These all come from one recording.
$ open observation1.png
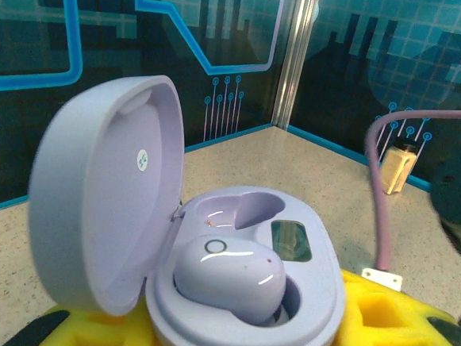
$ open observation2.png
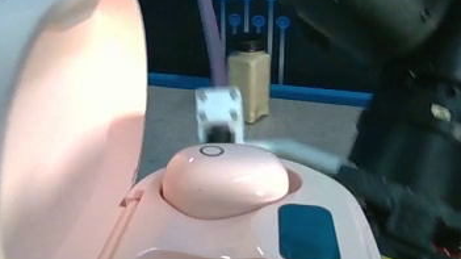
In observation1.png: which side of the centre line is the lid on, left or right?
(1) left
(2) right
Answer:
(2) right
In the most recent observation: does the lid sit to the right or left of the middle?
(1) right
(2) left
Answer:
(2) left
